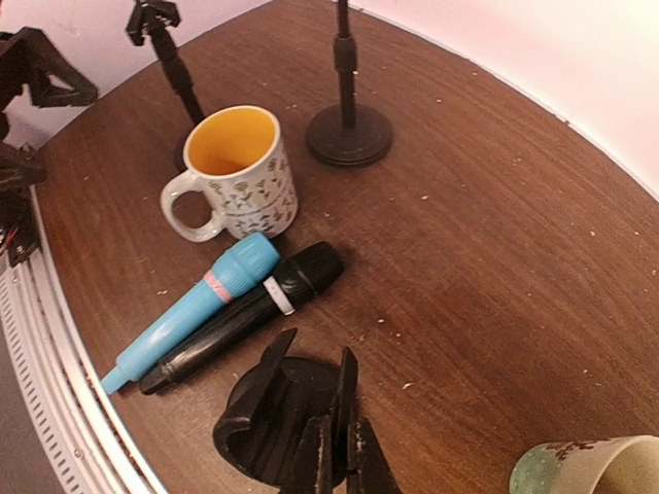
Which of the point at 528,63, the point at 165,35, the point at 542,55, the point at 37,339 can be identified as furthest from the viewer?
the point at 528,63

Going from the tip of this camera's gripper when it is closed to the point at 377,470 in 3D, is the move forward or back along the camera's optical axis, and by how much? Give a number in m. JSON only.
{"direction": "back", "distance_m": 0.026}

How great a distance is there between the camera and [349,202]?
15.35 inches

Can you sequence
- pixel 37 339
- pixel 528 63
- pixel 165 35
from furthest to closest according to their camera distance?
1. pixel 528 63
2. pixel 37 339
3. pixel 165 35

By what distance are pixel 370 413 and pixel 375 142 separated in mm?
300

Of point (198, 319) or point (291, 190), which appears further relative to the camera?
point (291, 190)

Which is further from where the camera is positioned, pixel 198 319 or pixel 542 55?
pixel 542 55

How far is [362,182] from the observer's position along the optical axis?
1.317 ft

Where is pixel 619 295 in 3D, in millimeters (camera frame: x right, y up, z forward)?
(337, -61, 315)

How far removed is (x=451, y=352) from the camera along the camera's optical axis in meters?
0.308

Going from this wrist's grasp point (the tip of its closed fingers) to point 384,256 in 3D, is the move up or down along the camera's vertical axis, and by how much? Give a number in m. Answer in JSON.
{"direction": "up", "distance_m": 0.042}

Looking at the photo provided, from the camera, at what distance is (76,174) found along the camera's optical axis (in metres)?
0.450

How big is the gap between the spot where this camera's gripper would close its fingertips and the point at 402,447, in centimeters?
22.6

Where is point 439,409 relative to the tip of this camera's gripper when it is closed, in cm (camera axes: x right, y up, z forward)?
(9.3, -9.5, 19.3)

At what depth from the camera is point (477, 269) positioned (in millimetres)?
345

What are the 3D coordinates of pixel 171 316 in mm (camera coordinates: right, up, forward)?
(-157, -69, 307)

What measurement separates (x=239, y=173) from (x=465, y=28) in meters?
0.494

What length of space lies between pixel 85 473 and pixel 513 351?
471 millimetres

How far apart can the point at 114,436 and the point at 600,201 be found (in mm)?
653

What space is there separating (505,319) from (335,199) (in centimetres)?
22.5

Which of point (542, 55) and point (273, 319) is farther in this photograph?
point (542, 55)

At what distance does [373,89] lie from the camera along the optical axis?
0.480 meters

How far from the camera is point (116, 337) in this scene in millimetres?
329

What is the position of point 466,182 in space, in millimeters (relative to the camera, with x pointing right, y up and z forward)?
(158, 74, 395)

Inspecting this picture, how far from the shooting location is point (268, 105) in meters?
0.476

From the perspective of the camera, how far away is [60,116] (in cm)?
50.3

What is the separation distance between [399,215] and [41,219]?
1.751 ft
